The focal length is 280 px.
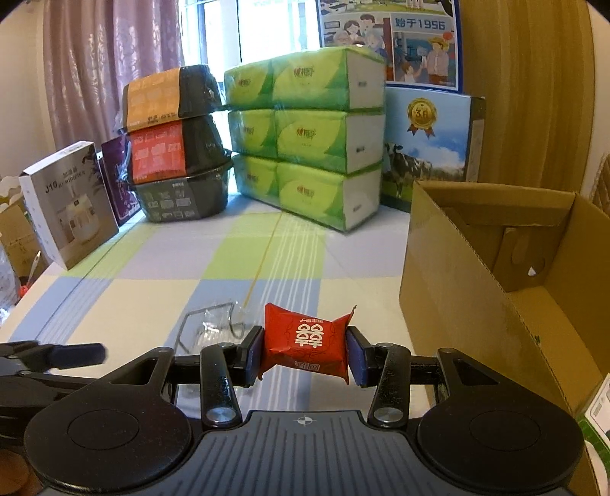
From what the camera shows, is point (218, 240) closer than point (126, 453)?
No

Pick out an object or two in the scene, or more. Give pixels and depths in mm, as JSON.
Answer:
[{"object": "cardboard box", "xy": [457, 298], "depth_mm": 143}]

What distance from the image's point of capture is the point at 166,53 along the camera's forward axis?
958 mm

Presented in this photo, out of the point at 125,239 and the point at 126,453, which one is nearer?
the point at 126,453

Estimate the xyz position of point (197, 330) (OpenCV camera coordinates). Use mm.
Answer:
(-106, 67, 266)

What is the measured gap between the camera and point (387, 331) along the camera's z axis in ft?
0.830

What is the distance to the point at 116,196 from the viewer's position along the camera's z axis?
448mm

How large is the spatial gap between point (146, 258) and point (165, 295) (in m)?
0.107

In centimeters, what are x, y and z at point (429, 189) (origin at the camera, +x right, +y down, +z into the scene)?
(9.8, -5.8, 20.3)

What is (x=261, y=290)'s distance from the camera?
311 millimetres

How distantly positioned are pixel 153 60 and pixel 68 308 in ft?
4.287

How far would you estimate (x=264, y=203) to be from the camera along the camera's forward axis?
1.637 ft

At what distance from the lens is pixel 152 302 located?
30.3 cm

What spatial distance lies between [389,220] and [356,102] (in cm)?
18.8

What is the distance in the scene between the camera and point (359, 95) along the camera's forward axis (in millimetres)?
300

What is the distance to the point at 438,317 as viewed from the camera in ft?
0.573

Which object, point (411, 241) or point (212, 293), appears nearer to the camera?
point (411, 241)

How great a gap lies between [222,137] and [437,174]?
1.240 feet
